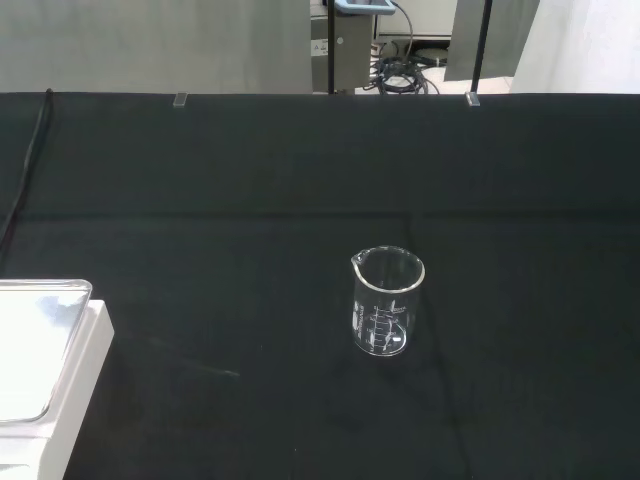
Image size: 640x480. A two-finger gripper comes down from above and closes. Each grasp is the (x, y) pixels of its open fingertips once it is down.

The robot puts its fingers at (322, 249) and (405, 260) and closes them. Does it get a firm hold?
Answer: No

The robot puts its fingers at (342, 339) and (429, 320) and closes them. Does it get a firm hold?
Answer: No

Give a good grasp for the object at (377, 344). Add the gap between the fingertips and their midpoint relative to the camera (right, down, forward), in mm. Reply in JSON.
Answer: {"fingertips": [[341, 280], [430, 291]], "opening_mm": 90, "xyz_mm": [63, 45, 612]}

